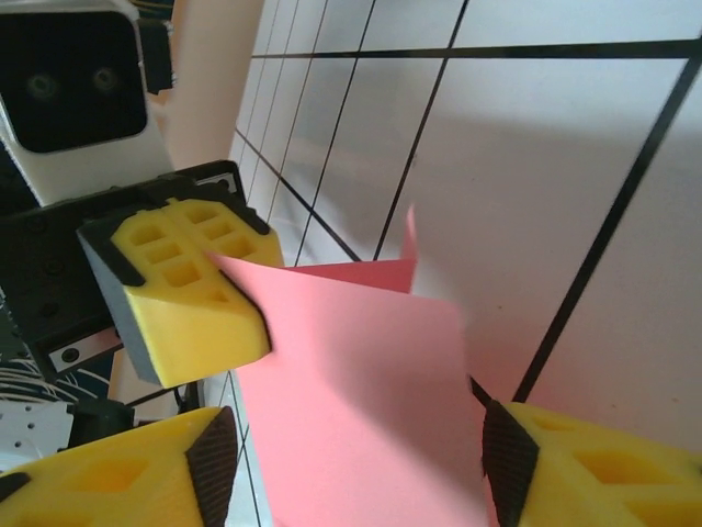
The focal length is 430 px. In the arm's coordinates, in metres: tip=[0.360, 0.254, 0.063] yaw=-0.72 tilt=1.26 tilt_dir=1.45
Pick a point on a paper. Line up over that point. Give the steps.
Paper: pixel (351, 362)
Where the gripper would land: (387, 429)
Offset right in the image ≈ -0.002 m
Offset up in the image ≈ 0.014 m
Image right, in the arm's axes = (cos(yaw), sin(yaw)) = (cos(-0.72), sin(-0.72)) = (0.752, -0.659)
Image up, in the arm's axes = (-sin(yaw), cos(yaw)) = (0.659, 0.752)
Move = offset right × image right + offset up × image up = -0.002 × (0.752, -0.659) + 0.014 × (0.659, 0.752) = (0.008, 0.012) m
Goal = tip + move = (0.360, 0.254) + (0.008, 0.012) = (0.368, 0.266) m
Distance to move = √(0.008² + 0.012²) = 0.014 m
Lined up before the move (within 0.02 m)? 0.014 < 0.02, so yes
